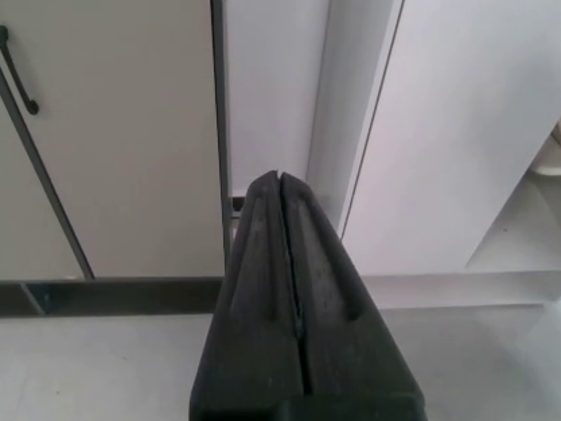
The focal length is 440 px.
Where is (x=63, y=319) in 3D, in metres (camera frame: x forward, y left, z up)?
(0.718, 0.368, -0.185)

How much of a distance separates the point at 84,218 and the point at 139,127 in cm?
16.7

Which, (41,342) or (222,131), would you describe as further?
(41,342)

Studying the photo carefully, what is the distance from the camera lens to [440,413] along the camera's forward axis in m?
0.70

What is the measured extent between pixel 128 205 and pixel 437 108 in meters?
0.38

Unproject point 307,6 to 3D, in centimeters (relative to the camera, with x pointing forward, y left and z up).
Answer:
(63.6, -3.8, 29.5)

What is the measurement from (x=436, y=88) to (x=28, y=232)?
1.731 ft

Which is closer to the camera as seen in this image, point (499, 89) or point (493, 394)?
point (499, 89)

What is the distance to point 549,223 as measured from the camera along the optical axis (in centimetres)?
79.1

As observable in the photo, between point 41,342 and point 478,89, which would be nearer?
point 478,89

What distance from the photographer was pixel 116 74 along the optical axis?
416 mm

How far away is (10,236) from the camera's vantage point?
556 millimetres

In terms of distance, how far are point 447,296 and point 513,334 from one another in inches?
5.06

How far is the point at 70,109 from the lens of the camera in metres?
0.43

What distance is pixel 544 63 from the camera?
18.73 inches

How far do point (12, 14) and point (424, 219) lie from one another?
1.775ft

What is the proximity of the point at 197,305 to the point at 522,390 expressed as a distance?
21.25 inches

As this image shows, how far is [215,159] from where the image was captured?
0.51 m

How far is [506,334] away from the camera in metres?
0.79

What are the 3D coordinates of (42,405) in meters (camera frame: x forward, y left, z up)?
(0.636, 0.360, -0.295)

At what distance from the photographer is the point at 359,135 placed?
0.52 metres
